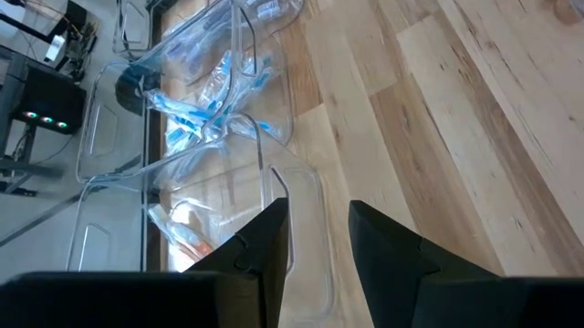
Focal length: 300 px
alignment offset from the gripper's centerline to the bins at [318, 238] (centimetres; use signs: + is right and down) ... [1, 10]
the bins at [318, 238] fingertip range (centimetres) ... 16
